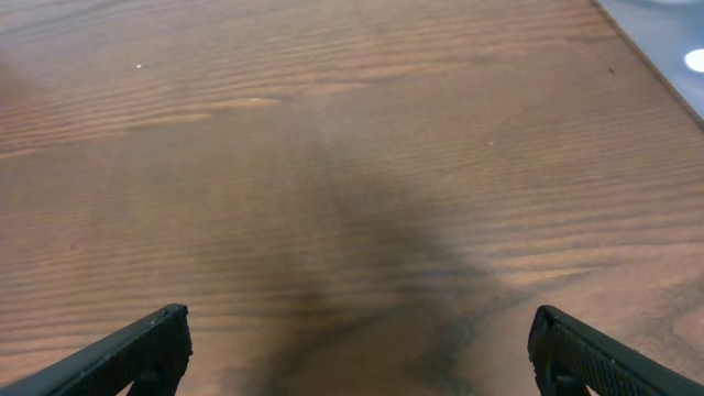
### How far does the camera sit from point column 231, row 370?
19 cm.

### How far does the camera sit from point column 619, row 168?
22 cm.

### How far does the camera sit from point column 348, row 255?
22 cm.

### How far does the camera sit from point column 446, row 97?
28 cm.

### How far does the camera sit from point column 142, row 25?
40 cm.

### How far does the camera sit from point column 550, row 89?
27 cm.

